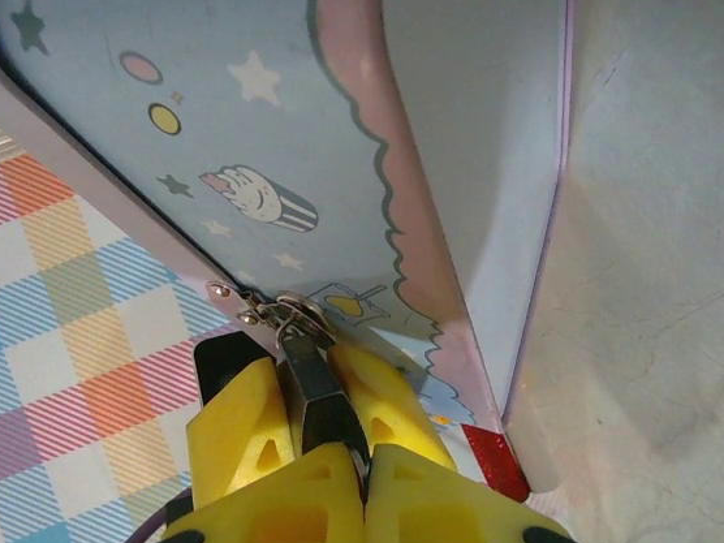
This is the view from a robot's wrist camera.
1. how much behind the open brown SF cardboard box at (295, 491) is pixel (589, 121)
no open brown SF cardboard box visible
2. Where in the image can you see the small silvery latch?
(258, 307)
